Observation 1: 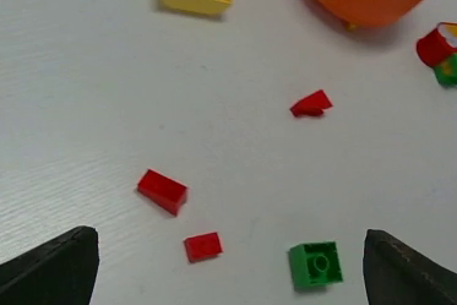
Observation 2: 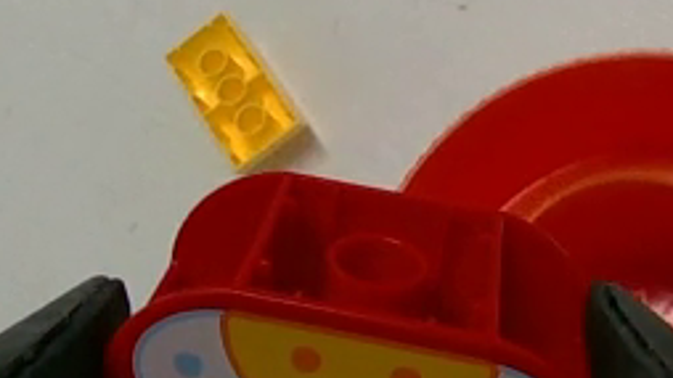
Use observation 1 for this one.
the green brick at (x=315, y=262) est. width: 0.038 m
